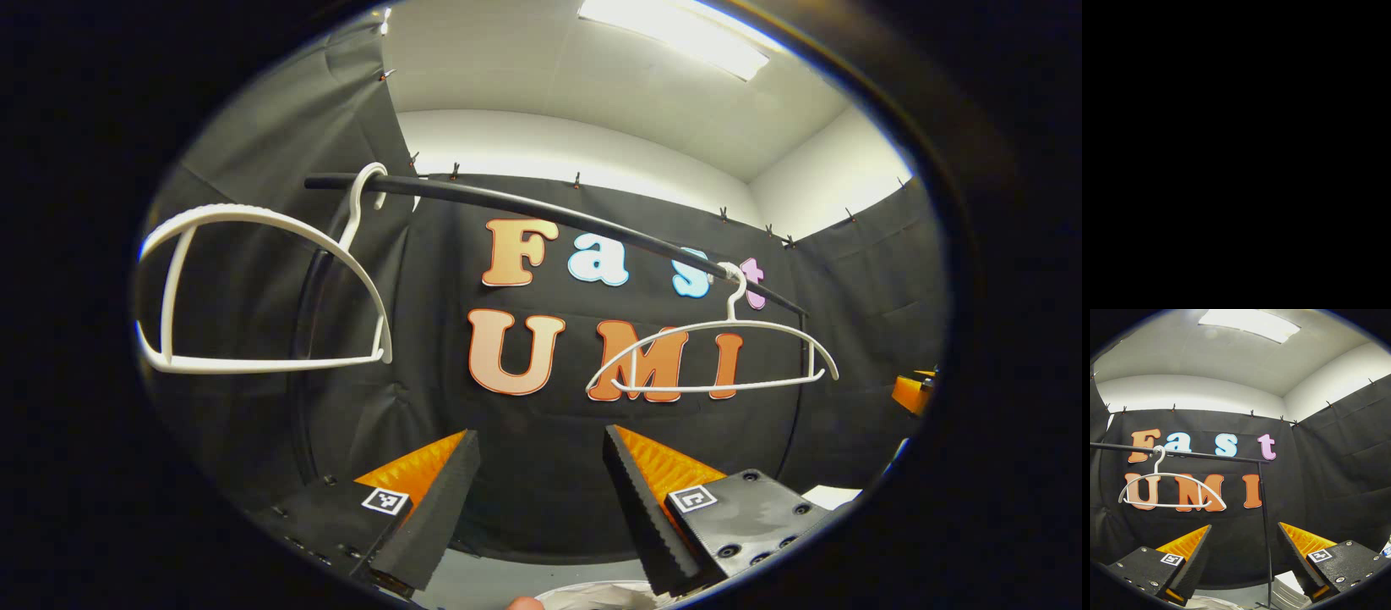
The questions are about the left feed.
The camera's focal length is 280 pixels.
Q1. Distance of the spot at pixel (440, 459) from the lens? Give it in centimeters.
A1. 10.9 cm

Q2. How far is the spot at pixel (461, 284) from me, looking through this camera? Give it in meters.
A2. 0.952 m

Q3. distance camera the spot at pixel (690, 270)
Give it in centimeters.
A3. 95.4 cm

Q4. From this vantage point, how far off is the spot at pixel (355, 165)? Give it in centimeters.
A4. 52.8 cm

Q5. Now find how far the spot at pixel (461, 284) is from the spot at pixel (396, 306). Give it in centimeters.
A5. 26.3 cm

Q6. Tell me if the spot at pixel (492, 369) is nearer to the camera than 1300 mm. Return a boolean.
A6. true

